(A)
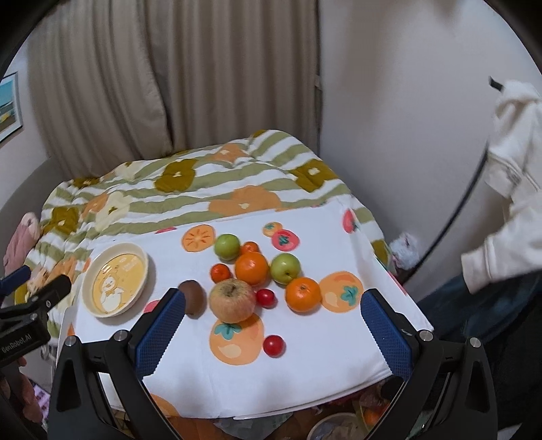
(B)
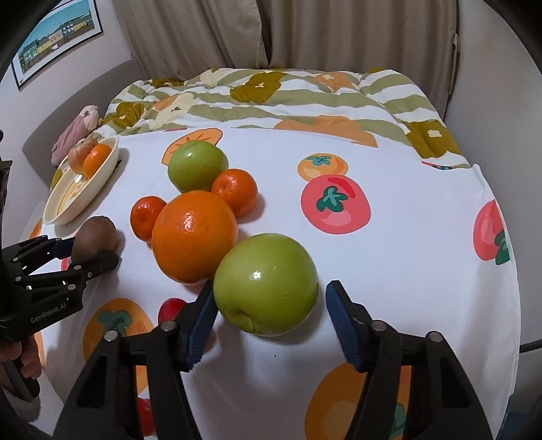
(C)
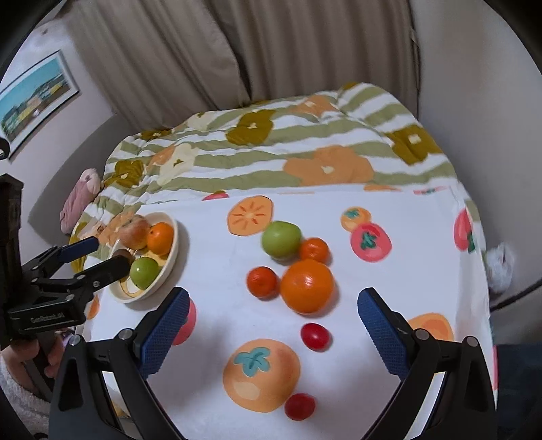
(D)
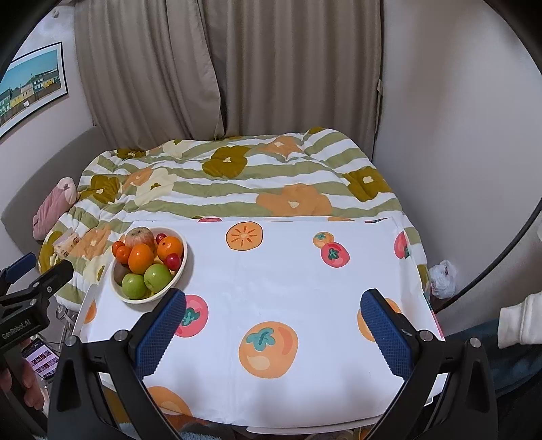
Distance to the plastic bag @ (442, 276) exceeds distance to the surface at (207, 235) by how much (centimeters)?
14.1 cm
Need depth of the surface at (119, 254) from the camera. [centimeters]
34.2 cm
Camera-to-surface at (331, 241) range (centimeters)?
43.1 cm
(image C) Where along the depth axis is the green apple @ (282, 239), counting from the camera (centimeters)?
25.5 cm
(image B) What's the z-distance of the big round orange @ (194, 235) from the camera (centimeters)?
10.9 cm
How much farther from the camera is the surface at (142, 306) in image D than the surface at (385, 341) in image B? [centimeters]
27.4 cm
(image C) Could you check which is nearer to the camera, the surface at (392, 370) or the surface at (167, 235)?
the surface at (392, 370)
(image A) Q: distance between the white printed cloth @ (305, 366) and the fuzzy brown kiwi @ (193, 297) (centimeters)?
21.0 cm
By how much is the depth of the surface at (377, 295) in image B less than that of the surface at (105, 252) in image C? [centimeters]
57.7 cm
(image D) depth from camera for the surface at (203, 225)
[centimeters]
48.9 cm
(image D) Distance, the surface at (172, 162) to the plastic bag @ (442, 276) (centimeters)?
147.1 cm
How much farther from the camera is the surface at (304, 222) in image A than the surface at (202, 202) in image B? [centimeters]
36.7 cm
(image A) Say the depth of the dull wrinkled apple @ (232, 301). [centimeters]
28.3 cm
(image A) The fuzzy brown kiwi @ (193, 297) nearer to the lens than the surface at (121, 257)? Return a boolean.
true
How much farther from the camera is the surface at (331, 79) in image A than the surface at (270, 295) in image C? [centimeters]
74.5 cm
